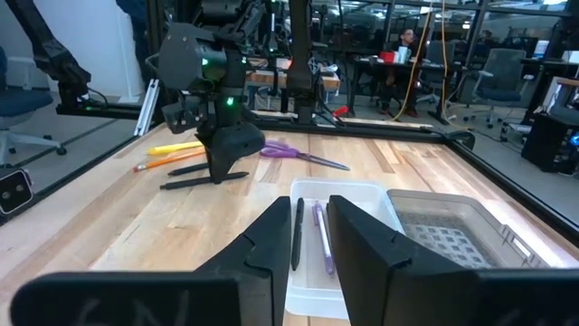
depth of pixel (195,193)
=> approximately 0.43 metres
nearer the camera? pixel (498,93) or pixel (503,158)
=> pixel (503,158)
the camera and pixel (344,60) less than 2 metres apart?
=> no
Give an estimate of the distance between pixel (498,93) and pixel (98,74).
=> approximately 4.78 metres
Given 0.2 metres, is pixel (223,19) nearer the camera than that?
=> no
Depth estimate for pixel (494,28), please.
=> approximately 3.59 metres
